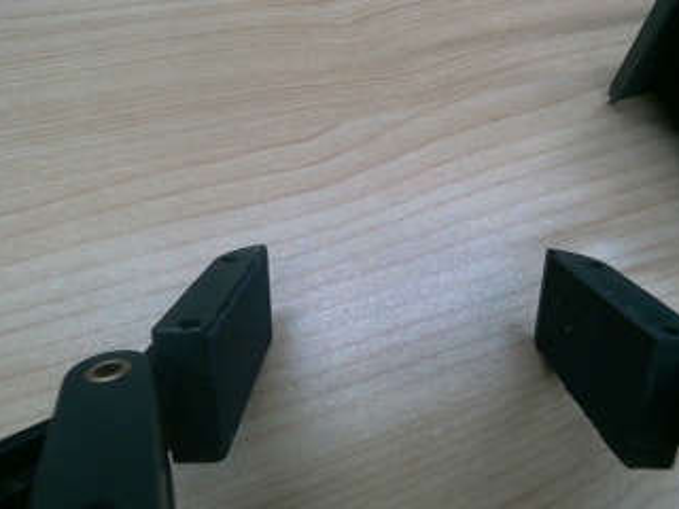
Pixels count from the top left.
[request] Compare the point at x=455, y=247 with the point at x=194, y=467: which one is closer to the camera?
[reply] point at x=194, y=467
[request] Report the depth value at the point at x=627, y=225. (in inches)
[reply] 4.7
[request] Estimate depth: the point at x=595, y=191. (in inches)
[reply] 5.0
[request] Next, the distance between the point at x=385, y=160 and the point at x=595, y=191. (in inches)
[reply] 2.4
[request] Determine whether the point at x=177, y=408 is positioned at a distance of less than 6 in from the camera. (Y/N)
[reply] Y
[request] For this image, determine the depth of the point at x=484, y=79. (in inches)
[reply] 5.9
